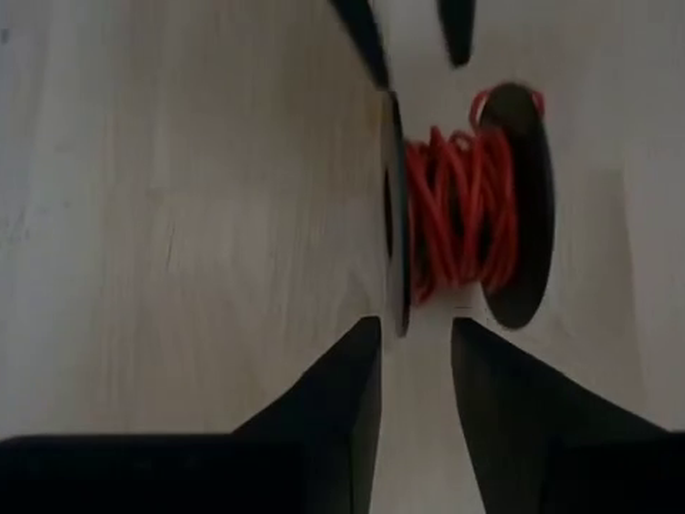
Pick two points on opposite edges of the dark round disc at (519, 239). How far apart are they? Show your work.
Real size ≈ 6.1 cm
Edge pixels: (514, 84), (522, 325)
Apparent size = √((522 - 514)² + (325 - 84)²) = 241 px
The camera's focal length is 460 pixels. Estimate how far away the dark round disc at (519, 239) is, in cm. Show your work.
Depth = focal length × real size / apparent size = 460 × 6.1 / 241 = 11.6 cm
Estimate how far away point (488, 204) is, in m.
0.11
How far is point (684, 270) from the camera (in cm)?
16.3
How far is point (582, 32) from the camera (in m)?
0.18
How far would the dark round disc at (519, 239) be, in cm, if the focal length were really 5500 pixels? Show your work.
Depth = focal length × real size / apparent size = 5500 × 6.1 / 241 = 139.2 cm
